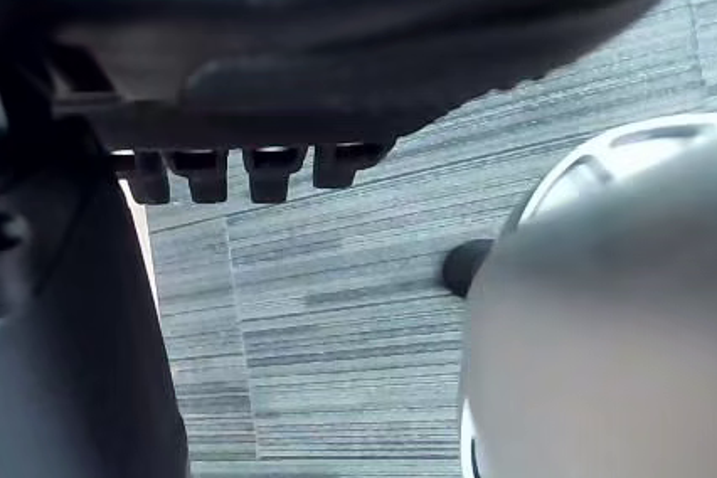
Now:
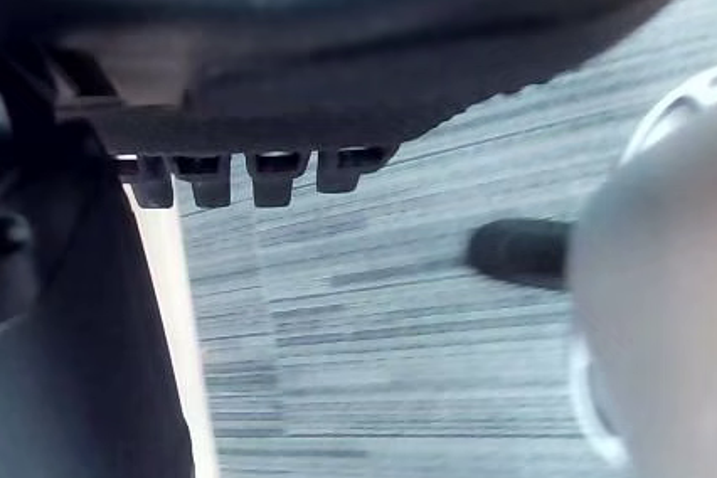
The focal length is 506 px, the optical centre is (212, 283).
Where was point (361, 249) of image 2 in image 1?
[334, 268]
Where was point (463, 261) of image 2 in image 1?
[436, 282]
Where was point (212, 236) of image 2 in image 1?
[184, 254]
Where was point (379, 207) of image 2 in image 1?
[353, 227]
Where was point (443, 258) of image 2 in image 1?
[416, 278]
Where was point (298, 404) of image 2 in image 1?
[270, 426]
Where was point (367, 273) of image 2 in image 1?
[340, 292]
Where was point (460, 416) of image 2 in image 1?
[431, 438]
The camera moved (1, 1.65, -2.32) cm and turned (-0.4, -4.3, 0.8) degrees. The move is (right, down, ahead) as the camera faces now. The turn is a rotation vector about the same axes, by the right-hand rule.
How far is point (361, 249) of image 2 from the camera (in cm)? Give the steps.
Match in image 1: (334, 268)
Lens distortion: small
Without the rotation = (334, 268) rotated by (0.4, 4.3, -0.8) degrees = (375, 262)
Parallax in x = 375 − 361 = 14 px
Pixels from centre = 375 − 212 = 163 px
Depth = (focal length × move right − pixels from centre × move ahead) ÷ parallax = (506 × 1 − 163 × (-2.32)) ÷ 14 = (506 − (-378.16)) ÷ 14 = 884.16 ÷ 14 = 63.2 cm
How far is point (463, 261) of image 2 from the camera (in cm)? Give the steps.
Match in image 1: (436, 282)
Lens distortion: small
Without the rotation = (436, 282) rotated by (0.4, 4.3, -0.8) degrees = (483, 275)
Parallax in x = 483 − 463 = 20 px
Pixels from centre = 483 − 212 = 271 px
Depth = (focal length × move right − pixels from centre × move ahead) ÷ parallax = (506 × 1 − 271 × (-2.32)) ÷ 20 = (506 − (-628.72)) ÷ 20 = 1134.72 ÷ 20 = 56.7 cm
